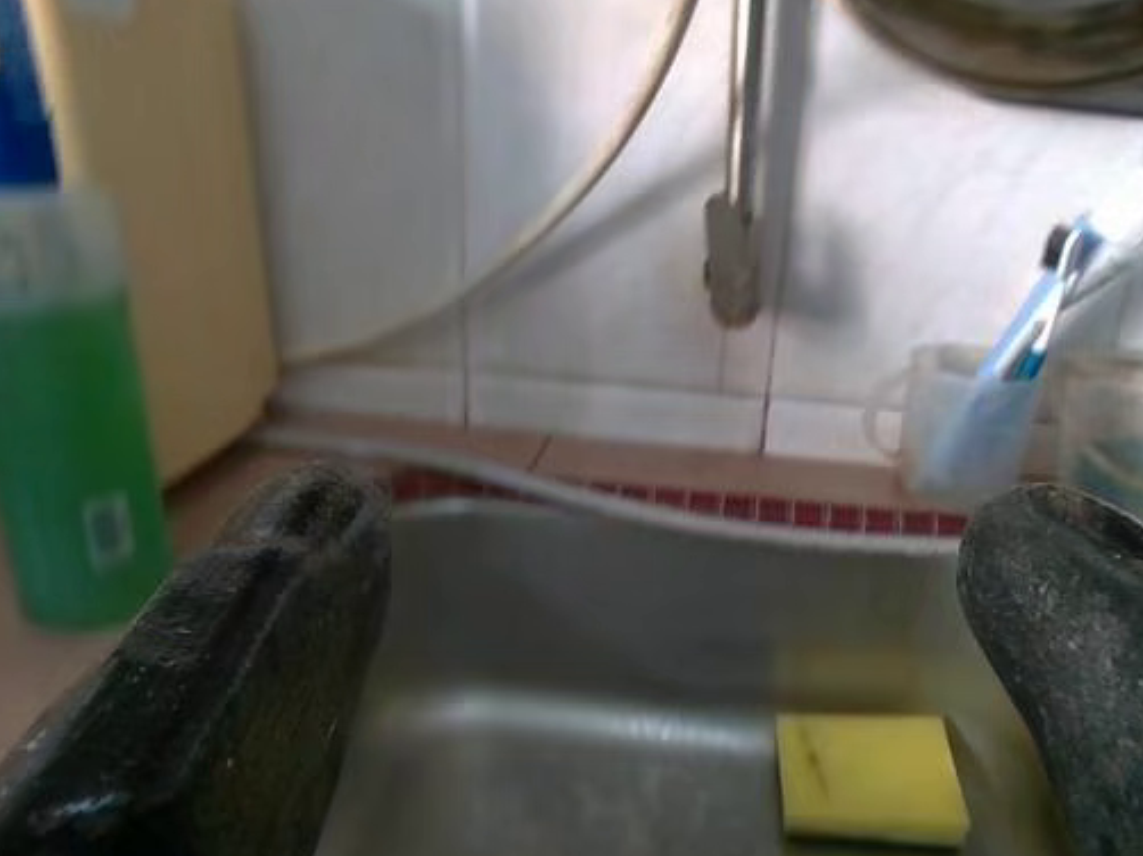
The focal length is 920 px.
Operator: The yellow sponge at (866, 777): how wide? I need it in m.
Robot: 0.092 m
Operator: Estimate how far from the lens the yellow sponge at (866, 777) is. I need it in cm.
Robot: 48.2 cm
